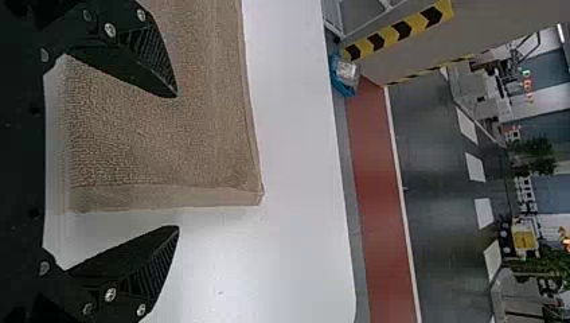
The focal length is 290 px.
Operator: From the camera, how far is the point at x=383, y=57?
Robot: Approx. 7.5 ft
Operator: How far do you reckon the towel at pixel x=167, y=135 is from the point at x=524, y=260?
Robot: Approx. 28.8 ft
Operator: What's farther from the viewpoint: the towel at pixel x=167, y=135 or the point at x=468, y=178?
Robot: The point at x=468, y=178
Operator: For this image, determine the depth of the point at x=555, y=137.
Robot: Approx. 37.1 ft
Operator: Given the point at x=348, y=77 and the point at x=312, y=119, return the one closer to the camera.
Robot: The point at x=312, y=119
